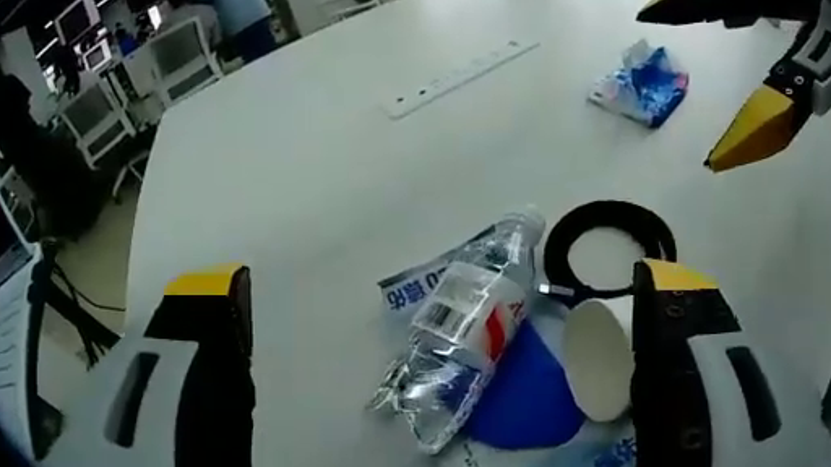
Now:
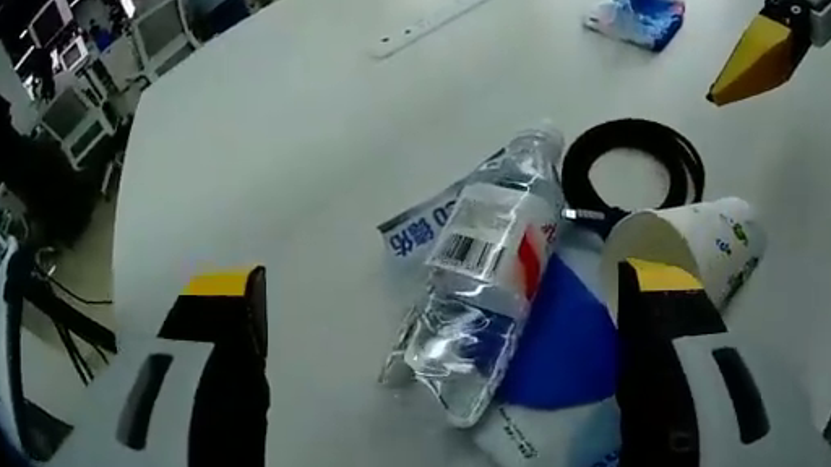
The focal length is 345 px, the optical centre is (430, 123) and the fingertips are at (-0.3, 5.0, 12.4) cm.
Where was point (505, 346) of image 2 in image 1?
[469, 394]
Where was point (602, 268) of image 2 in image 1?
[565, 335]
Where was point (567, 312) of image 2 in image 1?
[530, 369]
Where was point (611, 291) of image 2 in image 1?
[570, 354]
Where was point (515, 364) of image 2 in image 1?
[479, 408]
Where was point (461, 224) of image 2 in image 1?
[443, 295]
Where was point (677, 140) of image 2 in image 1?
[657, 222]
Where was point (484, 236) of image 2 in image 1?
[460, 307]
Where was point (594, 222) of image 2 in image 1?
[563, 297]
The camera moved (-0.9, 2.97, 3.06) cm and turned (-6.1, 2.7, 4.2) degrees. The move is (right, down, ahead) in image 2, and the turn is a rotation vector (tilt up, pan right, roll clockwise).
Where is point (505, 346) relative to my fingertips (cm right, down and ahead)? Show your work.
Same point in image 1: (469, 394)
Lens distortion: too large to triangulate
Estimated depth ~ 13.4 cm
Right of the camera ~ 3.5 cm
Down from the camera ~ 10.4 cm
Offset = (right, down, depth) - fingertips = (3.5, 10.4, 13.4) - (-0.3, 5.0, 12.4) = (3.8, 5.4, 1.0) cm
Between the fingers? no
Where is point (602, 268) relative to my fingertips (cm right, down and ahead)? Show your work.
Same point in image 1: (565, 335)
Lens distortion: too large to triangulate
Estimated depth ~ 15.1 cm
Right of the camera ~ 8.9 cm
Down from the camera ~ 7.5 cm
Offset = (right, down, depth) - fingertips = (8.9, 7.5, 15.1) - (-0.3, 5.0, 12.4) = (9.2, 2.5, 2.7) cm
Between the fingers? no
